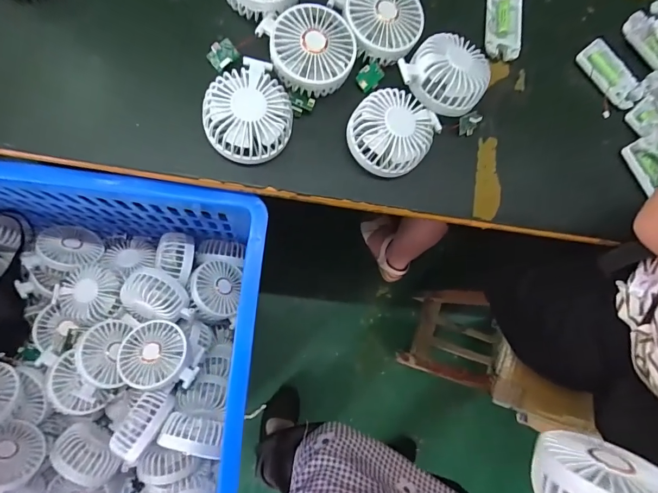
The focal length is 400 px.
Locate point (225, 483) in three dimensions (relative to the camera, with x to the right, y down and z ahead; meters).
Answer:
(-0.101, 0.231, 0.386)

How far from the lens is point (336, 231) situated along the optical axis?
3.588ft

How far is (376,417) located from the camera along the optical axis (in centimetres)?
109.4

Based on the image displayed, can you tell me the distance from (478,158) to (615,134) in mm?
205

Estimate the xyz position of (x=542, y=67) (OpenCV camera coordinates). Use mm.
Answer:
(271, -228, 502)

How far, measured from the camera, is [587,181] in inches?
21.73

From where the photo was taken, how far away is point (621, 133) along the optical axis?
51.1 centimetres

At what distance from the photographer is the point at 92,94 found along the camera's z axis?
0.430m

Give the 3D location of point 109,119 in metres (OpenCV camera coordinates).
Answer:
(-0.248, -0.143, 0.446)

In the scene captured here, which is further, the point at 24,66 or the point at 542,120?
the point at 542,120

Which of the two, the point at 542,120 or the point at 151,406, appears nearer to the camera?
the point at 151,406

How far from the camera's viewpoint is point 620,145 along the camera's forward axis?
512 millimetres

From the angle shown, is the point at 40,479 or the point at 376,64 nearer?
the point at 376,64

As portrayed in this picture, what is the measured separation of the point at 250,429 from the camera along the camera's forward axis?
1011 mm

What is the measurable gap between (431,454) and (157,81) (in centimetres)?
106.7

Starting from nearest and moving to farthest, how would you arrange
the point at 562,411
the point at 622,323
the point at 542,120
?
the point at 622,323 < the point at 542,120 < the point at 562,411

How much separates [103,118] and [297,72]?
22.8 cm

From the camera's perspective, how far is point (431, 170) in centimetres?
47.5

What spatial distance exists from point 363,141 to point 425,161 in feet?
0.347

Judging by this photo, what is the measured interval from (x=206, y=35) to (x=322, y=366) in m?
0.861

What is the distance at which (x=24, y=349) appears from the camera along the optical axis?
57.0 cm

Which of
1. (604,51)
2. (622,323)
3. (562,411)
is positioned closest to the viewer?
(622,323)

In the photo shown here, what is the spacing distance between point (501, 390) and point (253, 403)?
640mm
